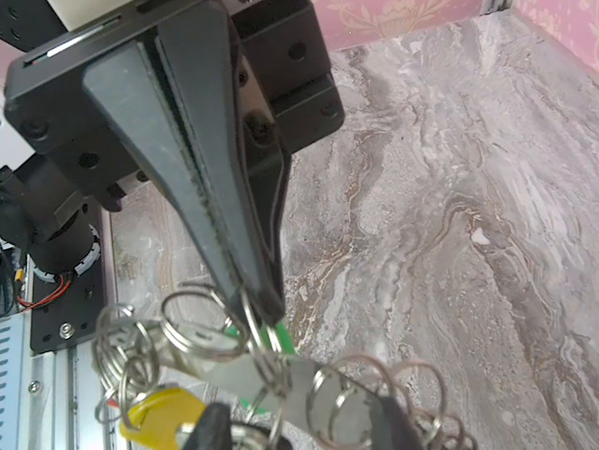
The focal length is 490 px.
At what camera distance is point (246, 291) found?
0.115 meters

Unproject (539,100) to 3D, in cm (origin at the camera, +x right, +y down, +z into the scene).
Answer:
(34.3, -16.9, 68.9)

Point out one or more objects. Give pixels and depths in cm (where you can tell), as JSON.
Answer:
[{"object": "flat grey-brown crescent-shaped metal plate", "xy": [251, 379], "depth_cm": 11.4}, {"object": "yellow plastic tag", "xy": [162, 416]}]

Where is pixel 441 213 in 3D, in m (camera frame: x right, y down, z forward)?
(0.165, -0.016, 0.577)

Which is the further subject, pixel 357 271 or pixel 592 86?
pixel 592 86

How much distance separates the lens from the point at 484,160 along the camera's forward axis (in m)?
0.625

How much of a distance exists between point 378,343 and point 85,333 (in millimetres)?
282

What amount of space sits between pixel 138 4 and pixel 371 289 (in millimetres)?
411

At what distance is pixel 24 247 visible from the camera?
46.9cm

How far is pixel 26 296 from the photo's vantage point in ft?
1.721

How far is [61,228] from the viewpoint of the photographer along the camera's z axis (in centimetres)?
48.2

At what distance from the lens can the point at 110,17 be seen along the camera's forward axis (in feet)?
0.499

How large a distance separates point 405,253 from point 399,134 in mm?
180

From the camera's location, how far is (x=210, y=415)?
0.296ft

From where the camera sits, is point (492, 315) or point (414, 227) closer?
point (492, 315)

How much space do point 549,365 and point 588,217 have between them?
0.611ft

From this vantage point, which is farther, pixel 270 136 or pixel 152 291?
pixel 152 291

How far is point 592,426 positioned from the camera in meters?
0.444
